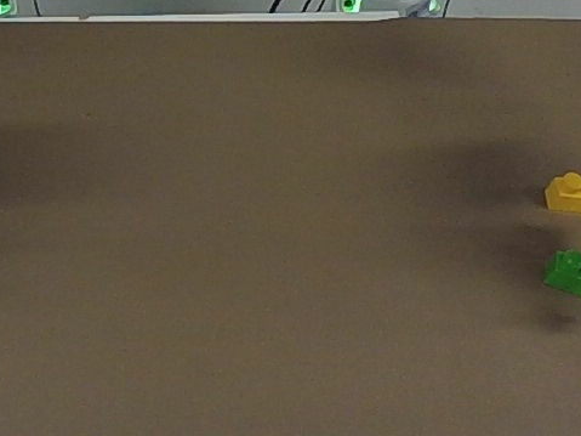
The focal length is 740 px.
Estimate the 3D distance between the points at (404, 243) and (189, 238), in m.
0.29
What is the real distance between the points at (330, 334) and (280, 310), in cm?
6.8
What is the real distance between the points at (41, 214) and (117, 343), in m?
0.22
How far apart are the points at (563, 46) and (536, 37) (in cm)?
4.4
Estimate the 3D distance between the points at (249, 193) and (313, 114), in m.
0.18
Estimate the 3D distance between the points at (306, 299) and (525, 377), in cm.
27.5
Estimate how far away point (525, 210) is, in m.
1.03
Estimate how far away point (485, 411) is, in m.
0.88
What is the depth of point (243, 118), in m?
1.13
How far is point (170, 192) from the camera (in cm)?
104.8
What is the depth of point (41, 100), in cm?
114.4
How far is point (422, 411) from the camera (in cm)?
87.8
